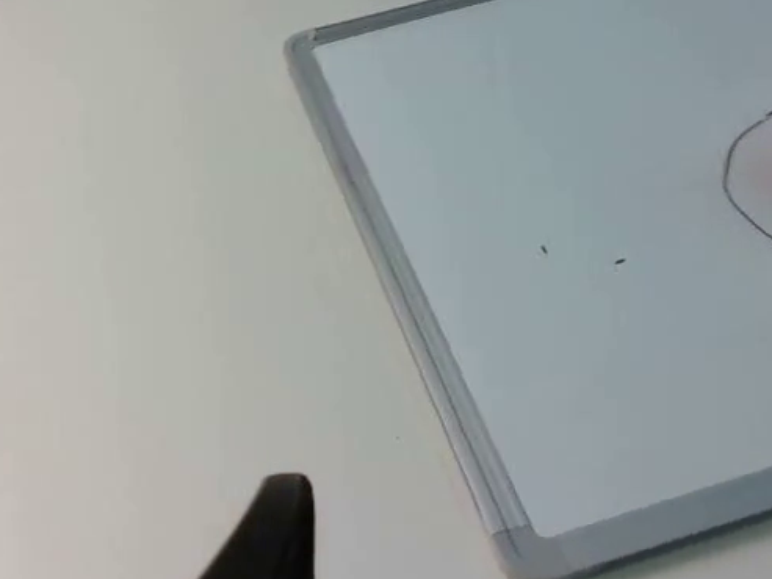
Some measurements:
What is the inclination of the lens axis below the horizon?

50 degrees

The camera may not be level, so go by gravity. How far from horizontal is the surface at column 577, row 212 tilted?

1 degree

